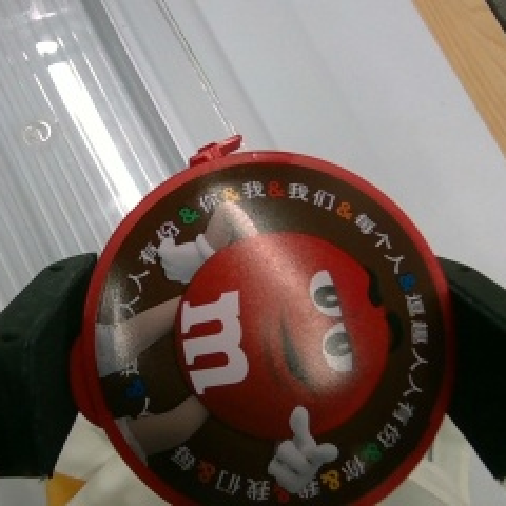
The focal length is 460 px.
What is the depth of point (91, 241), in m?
0.26
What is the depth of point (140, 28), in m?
0.30
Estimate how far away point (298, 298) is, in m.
0.08
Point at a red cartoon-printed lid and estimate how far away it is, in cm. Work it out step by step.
Location: (262, 353)
Opposite edges: (91, 290), (450, 384)
Apparent size = sqrt((450 - 91)^2 + (384 - 290)^2) = 371 px
Real size: about 6.3 cm
Distance = focal length * real size / apparent size = 460 * 6.3 / 371 = 7.8 cm
